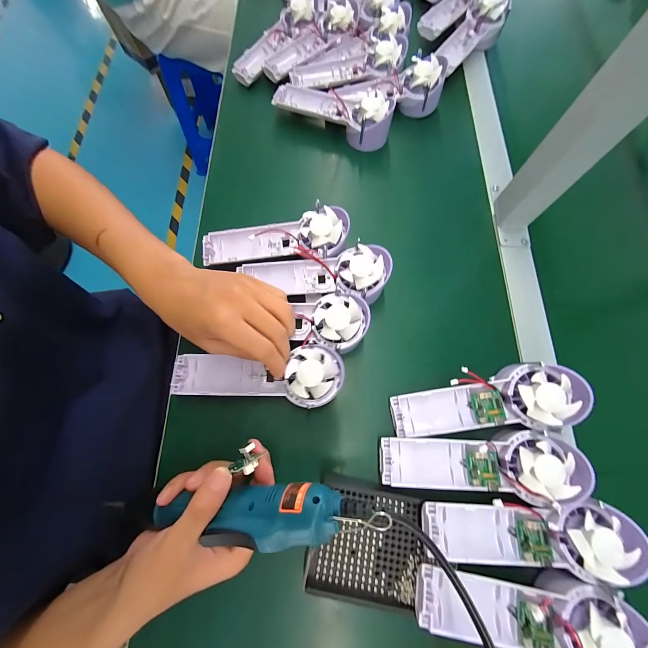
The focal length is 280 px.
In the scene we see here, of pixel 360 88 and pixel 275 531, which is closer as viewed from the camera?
pixel 275 531

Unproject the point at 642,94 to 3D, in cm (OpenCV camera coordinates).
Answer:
(26.4, -19.0, 23.4)

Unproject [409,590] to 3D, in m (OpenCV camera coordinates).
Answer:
(0.076, 0.236, 0.251)

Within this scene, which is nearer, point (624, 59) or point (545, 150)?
point (624, 59)

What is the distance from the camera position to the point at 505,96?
1272 millimetres

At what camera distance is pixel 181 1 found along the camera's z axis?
754 mm

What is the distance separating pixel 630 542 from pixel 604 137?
1.174 feet

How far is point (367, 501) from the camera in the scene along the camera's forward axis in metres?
0.273

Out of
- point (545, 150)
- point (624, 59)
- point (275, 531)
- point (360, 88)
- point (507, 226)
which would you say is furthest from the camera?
point (360, 88)

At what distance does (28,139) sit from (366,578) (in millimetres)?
528

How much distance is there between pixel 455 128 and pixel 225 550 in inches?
23.25

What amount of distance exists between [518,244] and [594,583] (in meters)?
0.352

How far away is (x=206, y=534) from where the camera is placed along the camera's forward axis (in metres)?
0.206

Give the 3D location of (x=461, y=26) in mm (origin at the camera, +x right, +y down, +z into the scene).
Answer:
(225, -485, 461)

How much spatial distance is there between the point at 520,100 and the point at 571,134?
55.62 inches

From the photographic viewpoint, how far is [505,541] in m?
0.250

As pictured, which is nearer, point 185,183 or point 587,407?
point 587,407

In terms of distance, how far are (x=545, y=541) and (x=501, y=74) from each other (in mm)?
1703

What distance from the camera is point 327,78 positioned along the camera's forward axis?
1.434 feet

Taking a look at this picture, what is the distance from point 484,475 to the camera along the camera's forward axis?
0.266 meters

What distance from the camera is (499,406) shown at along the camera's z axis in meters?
0.284

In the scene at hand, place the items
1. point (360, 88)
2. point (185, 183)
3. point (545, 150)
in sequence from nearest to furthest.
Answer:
point (545, 150), point (360, 88), point (185, 183)

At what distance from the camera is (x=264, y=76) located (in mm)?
450
